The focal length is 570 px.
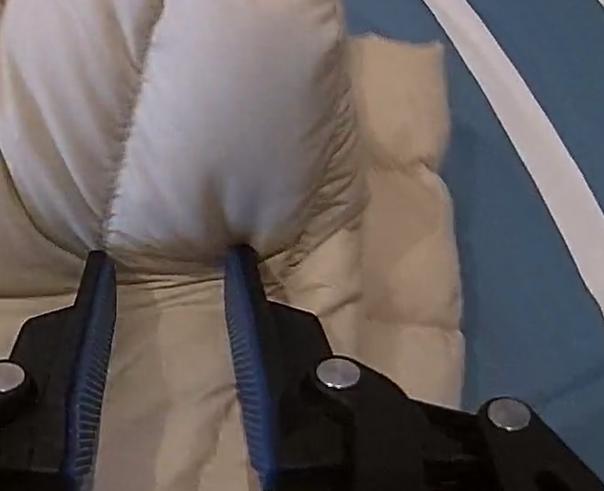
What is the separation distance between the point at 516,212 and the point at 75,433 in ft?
0.684

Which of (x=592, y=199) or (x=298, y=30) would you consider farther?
(x=592, y=199)

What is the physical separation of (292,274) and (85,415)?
0.055m

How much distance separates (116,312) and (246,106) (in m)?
0.048

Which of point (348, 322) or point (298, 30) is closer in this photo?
point (298, 30)

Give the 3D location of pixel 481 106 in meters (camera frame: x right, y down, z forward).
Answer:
(0.089, -0.062, 0.260)

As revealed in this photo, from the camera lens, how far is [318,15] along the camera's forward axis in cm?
9.2

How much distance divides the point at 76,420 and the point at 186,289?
4.6 cm

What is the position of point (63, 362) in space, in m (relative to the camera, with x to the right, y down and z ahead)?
(-0.034, 0.019, 0.079)

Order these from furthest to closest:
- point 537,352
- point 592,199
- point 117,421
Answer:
point 592,199 → point 537,352 → point 117,421

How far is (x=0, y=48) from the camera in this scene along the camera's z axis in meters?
0.093

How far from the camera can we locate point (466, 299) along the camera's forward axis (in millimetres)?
213

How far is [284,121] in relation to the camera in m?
0.100

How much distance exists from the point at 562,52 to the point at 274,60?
0.840 ft

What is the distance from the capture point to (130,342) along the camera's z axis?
0.108 m

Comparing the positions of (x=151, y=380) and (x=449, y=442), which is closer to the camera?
(x=449, y=442)

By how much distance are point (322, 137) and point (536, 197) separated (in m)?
0.167

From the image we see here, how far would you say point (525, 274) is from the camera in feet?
0.723

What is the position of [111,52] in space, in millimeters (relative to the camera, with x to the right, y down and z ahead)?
(-34, -34, 93)

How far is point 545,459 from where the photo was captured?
2.67 inches

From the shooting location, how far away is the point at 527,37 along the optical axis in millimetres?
288

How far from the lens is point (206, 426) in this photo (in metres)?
0.104

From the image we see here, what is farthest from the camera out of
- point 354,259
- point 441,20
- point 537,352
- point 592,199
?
point 441,20
